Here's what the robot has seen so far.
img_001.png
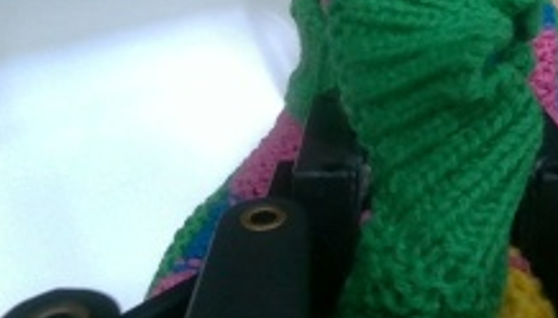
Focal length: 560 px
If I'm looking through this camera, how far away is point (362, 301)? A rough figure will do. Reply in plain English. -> Roughly 7 cm.
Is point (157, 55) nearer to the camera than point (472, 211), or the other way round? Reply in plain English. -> Pretty sure it's point (472, 211).
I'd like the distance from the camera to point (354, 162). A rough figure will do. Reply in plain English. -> Point (354, 162) sits about 8 cm away.
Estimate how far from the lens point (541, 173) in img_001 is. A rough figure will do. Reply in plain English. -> I'd say 7 cm.
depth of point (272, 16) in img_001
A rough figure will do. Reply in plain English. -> About 37 cm from the camera.
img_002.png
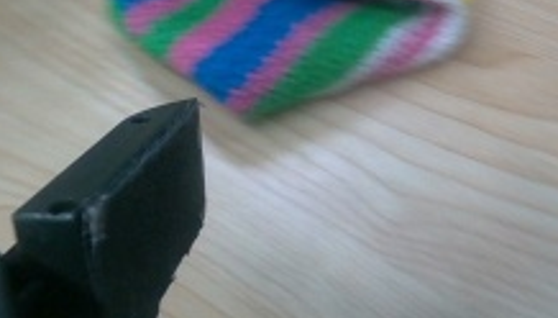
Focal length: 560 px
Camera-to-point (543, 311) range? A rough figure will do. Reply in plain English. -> About 13 cm from the camera.
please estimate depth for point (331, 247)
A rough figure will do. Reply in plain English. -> It's about 15 cm away.
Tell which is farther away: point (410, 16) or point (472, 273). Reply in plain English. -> Point (410, 16) is further away.
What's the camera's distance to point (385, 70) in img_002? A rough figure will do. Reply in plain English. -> Approximately 17 cm.
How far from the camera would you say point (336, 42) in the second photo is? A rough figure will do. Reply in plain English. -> Looks like 16 cm.
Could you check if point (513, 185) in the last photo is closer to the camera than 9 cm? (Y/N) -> N
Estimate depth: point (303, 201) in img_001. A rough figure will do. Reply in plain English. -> The camera is 8 cm from point (303, 201) in img_001.
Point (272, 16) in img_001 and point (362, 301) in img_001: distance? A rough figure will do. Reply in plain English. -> About 32 cm.
